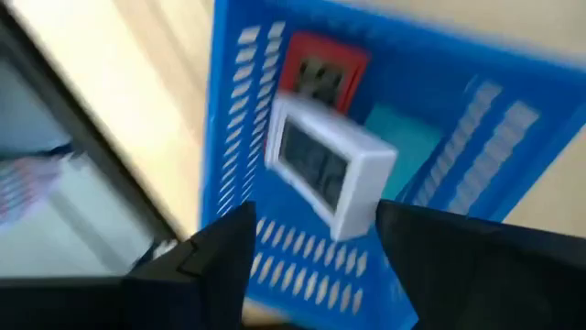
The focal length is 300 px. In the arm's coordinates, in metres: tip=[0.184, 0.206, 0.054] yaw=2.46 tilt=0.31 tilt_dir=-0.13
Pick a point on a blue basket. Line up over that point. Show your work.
Blue basket: pixel (499, 97)
Spot straight below the gripper: (323, 203)
Gap right in the image ≈ 0.061 m
Gap up in the image ≈ 0.036 m
Image right, in the arm's axes = (cos(yaw), sin(yaw)) = (cos(2.46), sin(2.46)) = (-0.777, 0.630)
Image up, in the arm's axes = (-sin(yaw), cos(yaw)) = (-0.630, -0.777)
Move = gap right × image right + gap up × image up = 0.061 × (-0.777, 0.630) + 0.036 × (-0.630, -0.777) = (-0.070, 0.010) m
New position = tip + move = (0.184, 0.206) + (-0.070, 0.010) = (0.114, 0.216) m
Distance to move = √((-0.070)² + 0.010²) = 0.071 m
Lined up already (within 0.02 m)? 0.071 ≥ 0.02, so no
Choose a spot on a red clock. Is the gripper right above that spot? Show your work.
Red clock: pixel (324, 67)
Spot straight below the gripper: (323, 203)
Gap right in the image ≈ -0.010 m
Gap up in the image ≈ 0.041 m
Image right, in the arm's axes = (cos(yaw), sin(yaw)) = (cos(2.46), sin(2.46)) = (-0.777, 0.630)
Image up, in the arm's axes = (-sin(yaw), cos(yaw)) = (-0.630, -0.777)
Move = gap right × image right + gap up × image up = -0.010 × (-0.777, 0.630) + 0.041 × (-0.630, -0.777) = (-0.018, -0.038) m
New position = tip + move = (0.184, 0.206) + (-0.018, -0.038) = (0.166, 0.168) m
Distance to move = √((-0.018)² + (-0.038)²) = 0.042 m
Lined up (within 0.02 m)? 0.042 ≥ 0.02, so no
